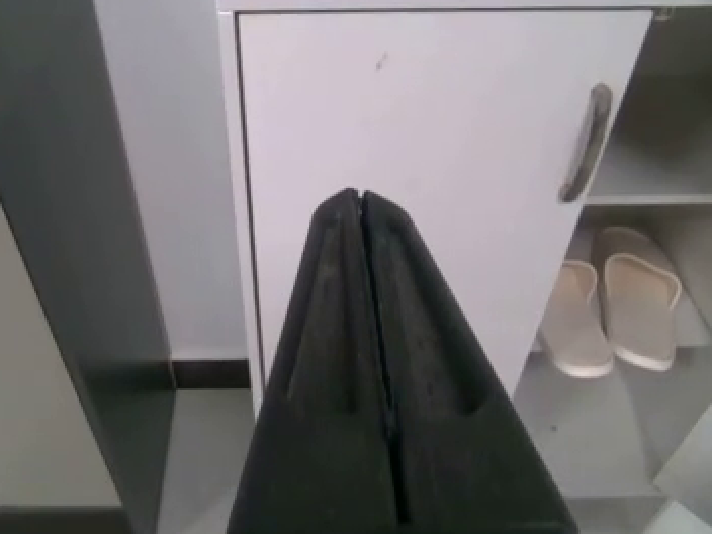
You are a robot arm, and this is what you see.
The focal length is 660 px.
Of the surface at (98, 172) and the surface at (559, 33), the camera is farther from the surface at (98, 172).
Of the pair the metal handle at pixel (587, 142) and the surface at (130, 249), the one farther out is the surface at (130, 249).
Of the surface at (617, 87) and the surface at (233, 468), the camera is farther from the surface at (233, 468).
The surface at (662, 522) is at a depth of 966 millimeters.
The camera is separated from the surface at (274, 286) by 534 millimeters.
